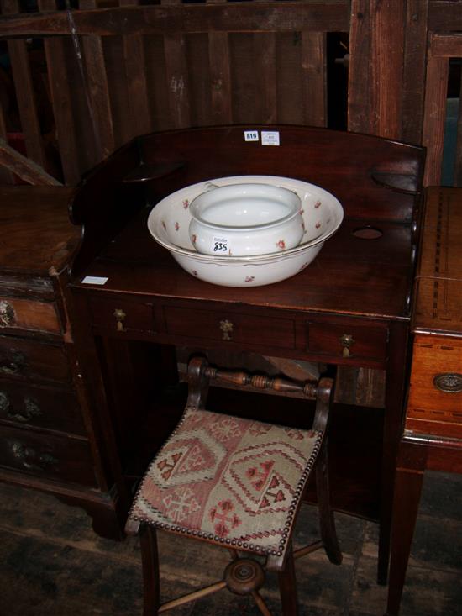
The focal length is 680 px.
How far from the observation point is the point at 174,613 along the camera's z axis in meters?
1.91

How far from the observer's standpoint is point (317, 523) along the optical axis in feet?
7.11

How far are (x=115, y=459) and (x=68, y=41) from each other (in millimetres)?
1299

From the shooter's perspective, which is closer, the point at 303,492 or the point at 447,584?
the point at 303,492

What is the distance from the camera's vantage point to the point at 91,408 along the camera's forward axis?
1.91m

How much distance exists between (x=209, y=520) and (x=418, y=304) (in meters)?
0.66

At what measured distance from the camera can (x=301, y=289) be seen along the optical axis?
61.0 inches

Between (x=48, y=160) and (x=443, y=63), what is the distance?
4.65 ft

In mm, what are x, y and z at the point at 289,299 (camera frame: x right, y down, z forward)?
(130, -19, 1514)

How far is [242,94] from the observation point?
6.73 feet

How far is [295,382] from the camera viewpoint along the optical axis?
171cm

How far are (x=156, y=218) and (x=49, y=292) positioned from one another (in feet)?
1.08

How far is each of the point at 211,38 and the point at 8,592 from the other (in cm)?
173

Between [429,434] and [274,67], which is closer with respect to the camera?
[429,434]

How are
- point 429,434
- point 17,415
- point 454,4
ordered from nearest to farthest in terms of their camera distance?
point 429,434 → point 454,4 → point 17,415

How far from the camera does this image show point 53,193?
2154 mm

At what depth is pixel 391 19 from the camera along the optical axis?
174cm

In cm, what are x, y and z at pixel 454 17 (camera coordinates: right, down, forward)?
(57, -74, 172)

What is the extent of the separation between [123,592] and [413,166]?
1.45 m

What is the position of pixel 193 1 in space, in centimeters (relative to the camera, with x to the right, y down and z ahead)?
(-12, -95, 209)

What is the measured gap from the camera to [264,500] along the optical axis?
1523mm

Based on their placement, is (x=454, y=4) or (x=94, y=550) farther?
(x=94, y=550)

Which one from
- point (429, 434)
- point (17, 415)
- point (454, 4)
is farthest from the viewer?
point (17, 415)
